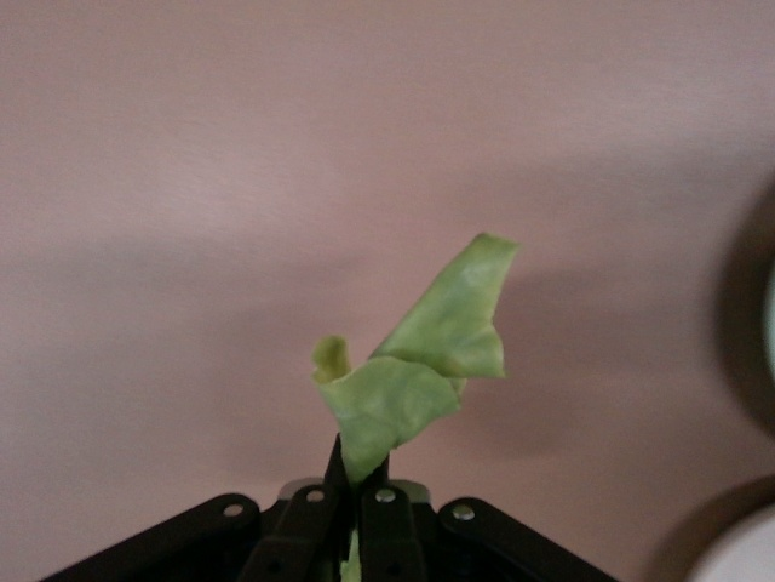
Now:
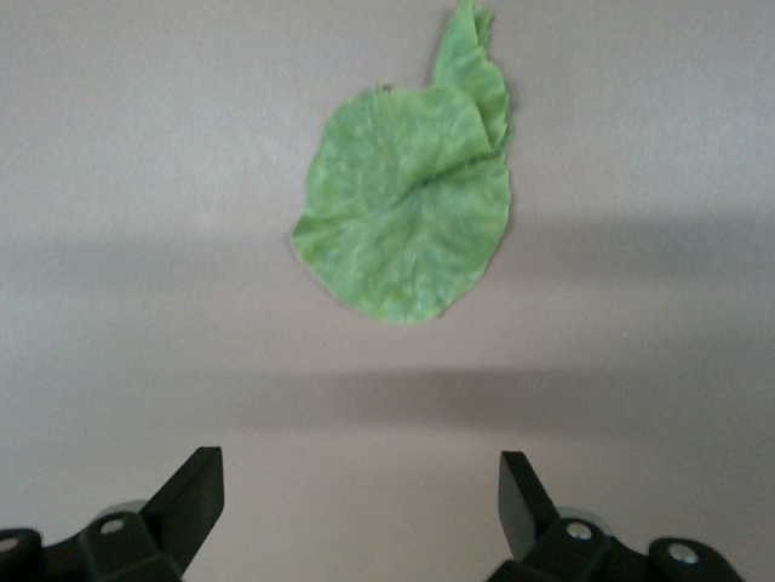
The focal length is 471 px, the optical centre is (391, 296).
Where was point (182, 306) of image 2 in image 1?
[0, 494]
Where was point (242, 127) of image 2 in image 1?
[17, 357]
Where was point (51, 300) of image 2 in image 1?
out of view
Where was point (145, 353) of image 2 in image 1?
out of view
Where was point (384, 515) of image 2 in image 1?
out of view
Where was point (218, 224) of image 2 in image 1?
[15, 430]
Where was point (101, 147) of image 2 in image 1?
out of view
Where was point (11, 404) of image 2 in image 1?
out of view
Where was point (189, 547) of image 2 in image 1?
on the gripper
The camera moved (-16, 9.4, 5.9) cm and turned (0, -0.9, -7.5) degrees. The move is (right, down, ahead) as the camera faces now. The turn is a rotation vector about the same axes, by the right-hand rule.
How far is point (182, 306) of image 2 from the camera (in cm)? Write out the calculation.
Match in image 1: (0, 494)
Lens distortion: small
With the camera's turn undone = (0, 494) rotated by (0, 0.9, 7.5) degrees = (-10, 440)
Disparity in x = -10 - 182 = -192 px
Pixels from centre = -10 - 391 = -401 px
Depth = (focal length * move right - pixels from centre * move ahead) / disparity = (471 * (-16) - (-401) * 5.9) / (-192) = (-7536 - (-2365.9)) / (-192) = -5170.1 / (-192) = 26.9 cm
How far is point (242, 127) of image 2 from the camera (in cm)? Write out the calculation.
Match in image 1: (17, 357)
Lens distortion: small
With the camera's turn undone = (17, 357) rotated by (0, 0.9, 7.5) degrees = (24, 308)
Disparity in x = 24 - 242 = -218 px
Pixels from centre = 24 - 391 = -367 px
Depth = (focal length * move right - pixels from centre * move ahead) / disparity = (471 * (-16) - (-367) * 5.9) / (-218) = (-7536 - (-2165.3)) / (-218) = -5370.7 / (-218) = 24.6 cm
